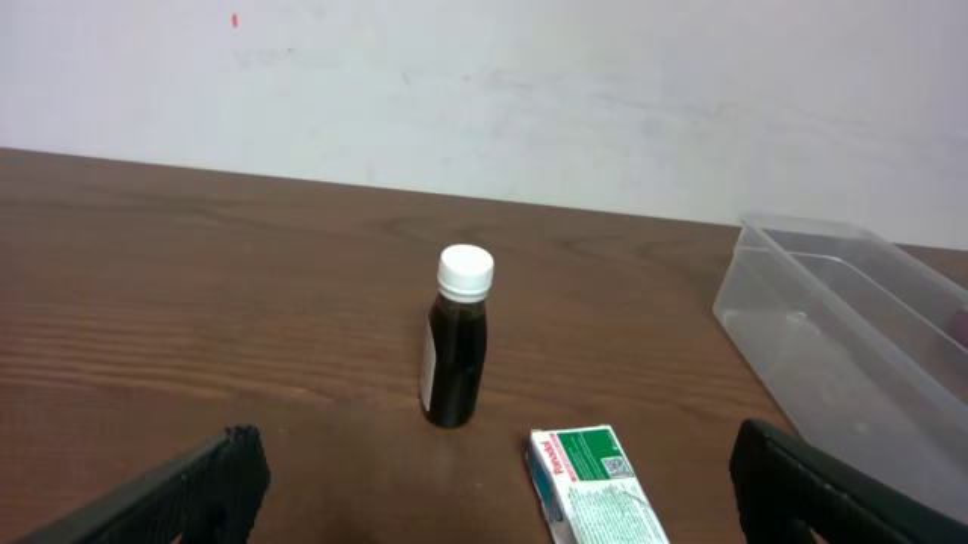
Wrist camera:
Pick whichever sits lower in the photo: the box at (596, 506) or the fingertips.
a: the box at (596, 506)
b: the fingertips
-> a
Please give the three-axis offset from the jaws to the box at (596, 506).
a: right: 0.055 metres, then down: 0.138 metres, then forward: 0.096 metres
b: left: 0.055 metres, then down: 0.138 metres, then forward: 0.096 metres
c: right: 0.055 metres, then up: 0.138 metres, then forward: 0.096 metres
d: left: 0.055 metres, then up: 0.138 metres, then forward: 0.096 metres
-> a
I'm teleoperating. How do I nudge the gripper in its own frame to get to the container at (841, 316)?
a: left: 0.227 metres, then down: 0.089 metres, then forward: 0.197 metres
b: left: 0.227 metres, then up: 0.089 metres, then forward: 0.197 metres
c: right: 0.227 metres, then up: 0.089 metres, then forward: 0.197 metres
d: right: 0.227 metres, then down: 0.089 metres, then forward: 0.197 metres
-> d
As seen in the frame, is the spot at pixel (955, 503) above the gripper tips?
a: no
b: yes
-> a
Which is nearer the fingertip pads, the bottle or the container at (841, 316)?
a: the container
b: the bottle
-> b
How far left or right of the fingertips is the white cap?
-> left: 0.011 metres
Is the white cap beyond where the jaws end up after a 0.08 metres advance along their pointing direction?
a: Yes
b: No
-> a
